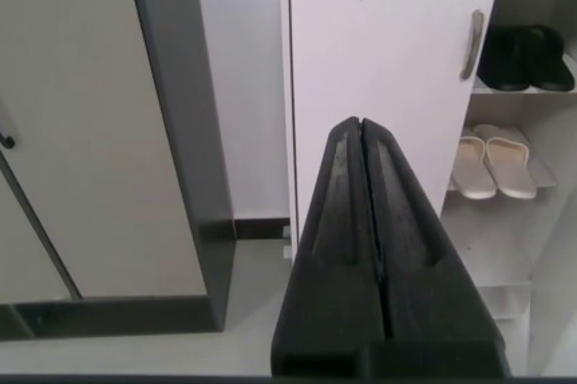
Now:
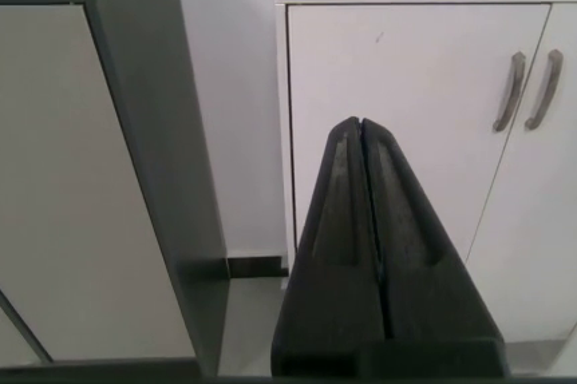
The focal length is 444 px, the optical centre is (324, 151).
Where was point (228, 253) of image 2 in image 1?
[234, 215]
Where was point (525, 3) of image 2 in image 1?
out of view
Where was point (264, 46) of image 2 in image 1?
[269, 19]
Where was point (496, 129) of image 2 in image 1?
[462, 77]
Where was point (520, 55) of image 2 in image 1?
[478, 12]
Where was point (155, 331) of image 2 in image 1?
[173, 269]
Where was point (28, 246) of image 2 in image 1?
[68, 183]
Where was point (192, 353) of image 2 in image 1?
[204, 292]
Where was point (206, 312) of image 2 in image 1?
[216, 259]
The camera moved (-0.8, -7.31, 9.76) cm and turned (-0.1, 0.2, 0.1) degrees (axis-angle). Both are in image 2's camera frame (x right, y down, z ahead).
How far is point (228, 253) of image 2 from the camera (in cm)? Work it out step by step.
Match in image 1: (234, 215)
Lens distortion: small
With the camera's turn undone = (234, 215) rotated by (0.1, -0.2, -0.1) degrees = (233, 214)
Shift in y = 214 - 253 = -39 px
Pixels from centre = 214 - 151 = 63 px
Depth = (focal length * move down - pixels from centre * move ahead) / shift = (444 * (-7.31) - 63 * 9.76) / (-39) = (-3245.64 - 614.88) / (-39) = -3860.52 / (-39) = 99.0 cm
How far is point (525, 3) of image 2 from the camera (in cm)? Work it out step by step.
Match in image 1: out of view, so can't triangulate
Depth ~ 40.3 cm
